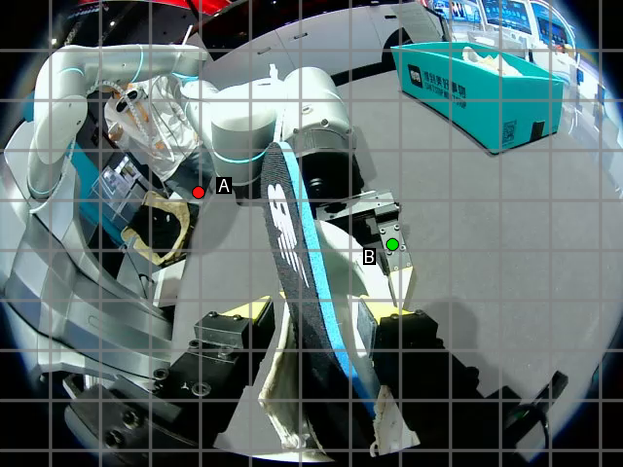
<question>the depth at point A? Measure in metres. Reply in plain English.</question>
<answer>The distance from the camera to point A comes out to 1.087 meters.</answer>
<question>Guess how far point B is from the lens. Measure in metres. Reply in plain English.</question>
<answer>The camera is separated from point B by 0.174 meters.</answer>
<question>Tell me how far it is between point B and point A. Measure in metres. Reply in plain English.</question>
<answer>Going straight from point B to point A covers 1.214 meters.</answer>
